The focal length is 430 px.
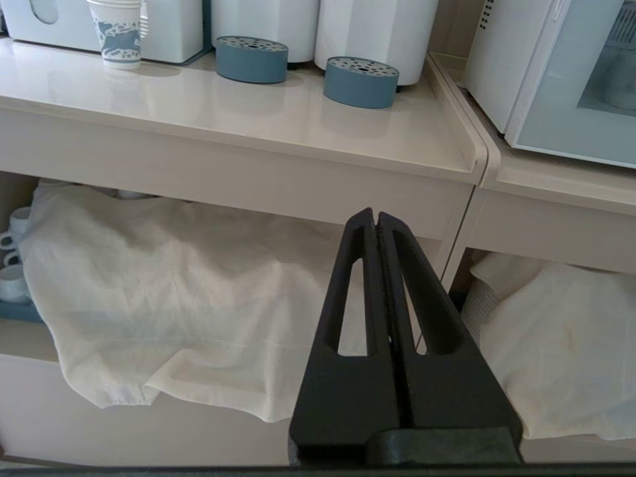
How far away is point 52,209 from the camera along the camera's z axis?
84.7 centimetres

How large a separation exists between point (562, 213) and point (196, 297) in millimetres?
605

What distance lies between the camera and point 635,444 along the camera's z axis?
0.801 m

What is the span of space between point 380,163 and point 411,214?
0.084 metres

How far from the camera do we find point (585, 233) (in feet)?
1.763

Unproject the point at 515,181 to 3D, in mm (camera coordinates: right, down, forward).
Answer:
(240, -69, 512)

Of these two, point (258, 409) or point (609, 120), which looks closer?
point (609, 120)

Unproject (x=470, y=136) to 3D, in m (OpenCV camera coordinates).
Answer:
(0.190, -0.127, 0.531)

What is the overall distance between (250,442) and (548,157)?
75.9cm

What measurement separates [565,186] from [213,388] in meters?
0.661

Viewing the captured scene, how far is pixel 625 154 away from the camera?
0.562 meters

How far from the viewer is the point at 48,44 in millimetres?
720

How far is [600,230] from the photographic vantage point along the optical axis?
53.2cm

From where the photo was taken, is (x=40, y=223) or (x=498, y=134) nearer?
(x=498, y=134)

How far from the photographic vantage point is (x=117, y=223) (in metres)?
0.844

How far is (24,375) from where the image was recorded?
0.832 meters

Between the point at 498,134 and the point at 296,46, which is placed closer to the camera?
the point at 498,134
